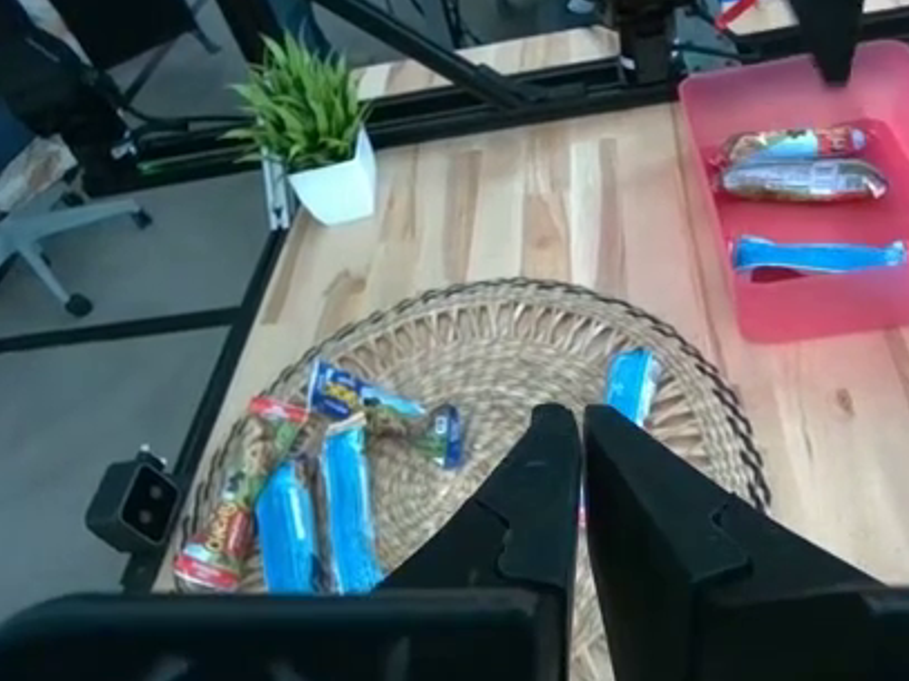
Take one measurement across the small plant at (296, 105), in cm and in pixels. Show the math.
Actual span ≈ 10.7 cm
Opposite edges: (234, 91), (362, 121)
Span in the image = √((362 − 234)² + (121 − 91)²) = 131 px
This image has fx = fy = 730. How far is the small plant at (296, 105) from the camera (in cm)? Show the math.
Distance = focal length × actual span ÷ span in the image = 730 × 10.7 ÷ 131 = 59.6 cm
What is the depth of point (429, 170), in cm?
71.5
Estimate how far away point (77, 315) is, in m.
2.025
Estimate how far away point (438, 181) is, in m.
0.698
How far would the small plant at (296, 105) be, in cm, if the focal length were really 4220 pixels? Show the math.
Distance = focal length × actual span ÷ span in the image = 4220 × 10.7 ÷ 131 = 344.7 cm
